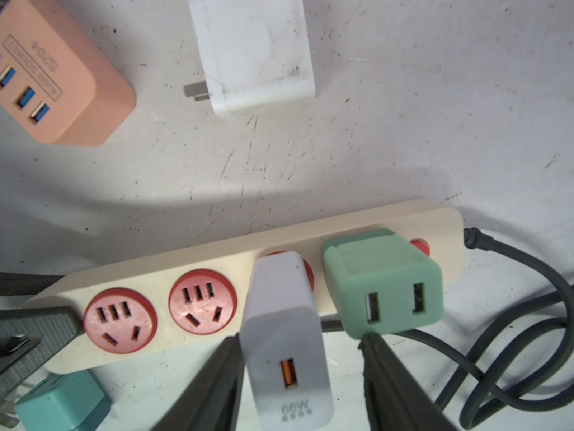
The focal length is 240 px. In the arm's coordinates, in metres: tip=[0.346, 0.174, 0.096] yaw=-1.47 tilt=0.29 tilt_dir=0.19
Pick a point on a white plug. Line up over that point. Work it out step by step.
White plug: pixel (286, 298)
Where the gripper would land: (300, 348)
Gap right in the image ≈ -0.005 m
Gap up in the image ≈ 0.021 m
Image right, in the arm's axes = (cos(yaw), sin(yaw)) = (cos(-1.47), sin(-1.47)) = (0.101, -0.995)
Image up, in the arm's axes = (-sin(yaw), cos(yaw)) = (0.995, 0.101)
Move = gap right · image right + gap up · image up = -0.005 · (0.101, -0.995) + 0.021 · (0.995, 0.101) = (0.020, 0.007) m
Target = tip + move = (0.346, 0.174) + (0.020, 0.007) = (0.366, 0.181) m
Distance to move = √(0.020² + 0.007²) = 0.021 m
Already lined up (within 0.02 m)? 0.021 ≥ 0.02, so no
